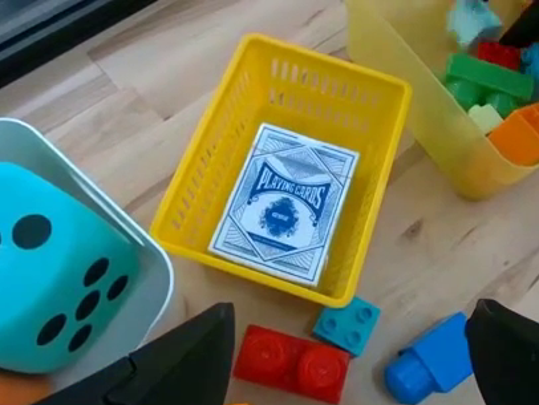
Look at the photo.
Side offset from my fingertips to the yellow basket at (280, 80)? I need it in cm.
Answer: Something like 3.2 centimeters to the left.
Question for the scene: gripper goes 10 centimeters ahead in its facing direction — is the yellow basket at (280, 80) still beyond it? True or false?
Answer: True
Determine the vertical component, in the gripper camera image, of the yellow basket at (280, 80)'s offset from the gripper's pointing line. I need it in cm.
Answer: That's 6.0 centimeters up, gripper frame.
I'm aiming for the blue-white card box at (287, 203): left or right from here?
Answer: Pretty sure it's left.
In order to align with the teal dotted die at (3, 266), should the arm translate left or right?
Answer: That's left.
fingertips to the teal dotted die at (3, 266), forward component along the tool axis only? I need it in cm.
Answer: Close to 7.5 centimeters.
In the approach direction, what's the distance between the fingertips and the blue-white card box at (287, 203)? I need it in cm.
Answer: About 15.2 centimeters, forward only.
